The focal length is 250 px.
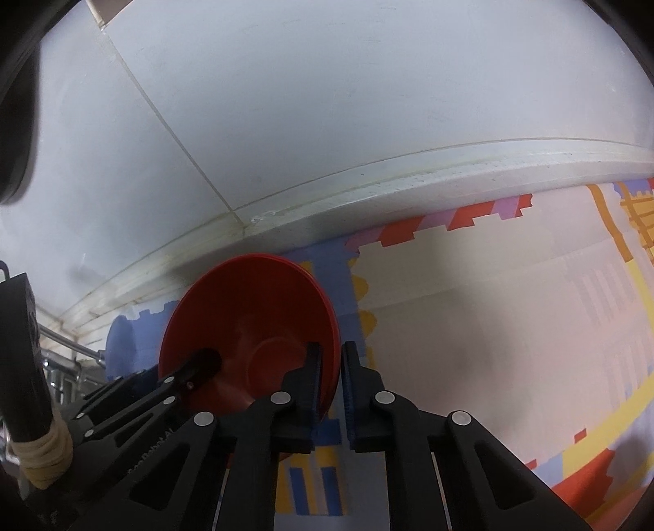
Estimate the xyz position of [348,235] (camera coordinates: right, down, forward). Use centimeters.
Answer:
(1.4, -3.5, 19.0)

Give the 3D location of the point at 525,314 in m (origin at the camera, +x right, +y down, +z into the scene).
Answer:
(0.131, 0.022, 0.132)

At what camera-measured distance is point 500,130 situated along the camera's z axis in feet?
0.430

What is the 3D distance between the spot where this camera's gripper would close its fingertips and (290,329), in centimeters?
4.1

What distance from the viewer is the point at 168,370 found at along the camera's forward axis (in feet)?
0.414

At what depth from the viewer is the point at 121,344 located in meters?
0.204

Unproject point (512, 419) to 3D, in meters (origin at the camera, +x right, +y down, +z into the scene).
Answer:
(0.111, 0.084, 0.106)

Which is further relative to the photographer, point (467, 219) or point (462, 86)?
point (467, 219)

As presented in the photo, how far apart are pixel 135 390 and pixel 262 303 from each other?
0.110m

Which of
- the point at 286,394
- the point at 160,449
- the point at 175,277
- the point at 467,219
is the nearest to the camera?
the point at 160,449

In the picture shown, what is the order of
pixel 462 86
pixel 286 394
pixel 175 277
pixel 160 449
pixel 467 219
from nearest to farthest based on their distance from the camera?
pixel 160 449
pixel 286 394
pixel 462 86
pixel 467 219
pixel 175 277

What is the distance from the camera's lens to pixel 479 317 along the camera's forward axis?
0.467 feet

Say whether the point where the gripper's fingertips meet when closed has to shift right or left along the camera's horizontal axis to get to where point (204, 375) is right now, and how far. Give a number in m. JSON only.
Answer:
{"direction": "left", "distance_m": 0.079}

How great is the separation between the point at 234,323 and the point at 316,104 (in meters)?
0.148

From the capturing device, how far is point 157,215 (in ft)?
0.525

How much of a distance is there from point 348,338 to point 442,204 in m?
0.122

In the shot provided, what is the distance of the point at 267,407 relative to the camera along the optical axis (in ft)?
0.236

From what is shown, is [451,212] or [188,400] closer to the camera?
[188,400]

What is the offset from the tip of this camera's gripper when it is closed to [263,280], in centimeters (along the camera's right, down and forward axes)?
(-4.2, -3.7, 1.9)

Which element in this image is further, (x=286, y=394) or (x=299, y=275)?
(x=299, y=275)

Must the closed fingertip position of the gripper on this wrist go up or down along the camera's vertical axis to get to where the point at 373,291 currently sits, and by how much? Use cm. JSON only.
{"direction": "up", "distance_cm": 2.9}

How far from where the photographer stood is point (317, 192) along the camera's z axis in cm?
17.1

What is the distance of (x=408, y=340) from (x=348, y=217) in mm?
96

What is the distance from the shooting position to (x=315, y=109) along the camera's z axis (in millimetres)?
120

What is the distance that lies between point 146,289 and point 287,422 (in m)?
0.233

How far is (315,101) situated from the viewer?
11.5cm

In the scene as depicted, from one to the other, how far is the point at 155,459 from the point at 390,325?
0.479ft
